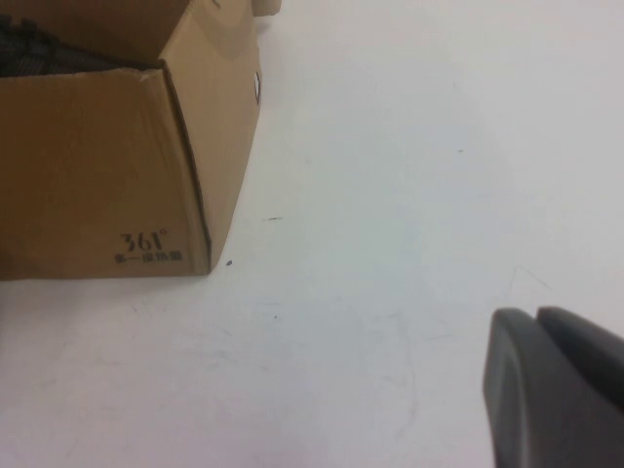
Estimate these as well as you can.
pixel (315, 147) distance to camera (centimeters): 43.0
less depth (pixel (195, 170) vs pixel (293, 124)): pixel (195, 170)
pixel (293, 253) depth (from camera) (centimeters): 34.2
excess range of pixel (233, 25) relative to pixel (220, 344) (centimeters): 8.7
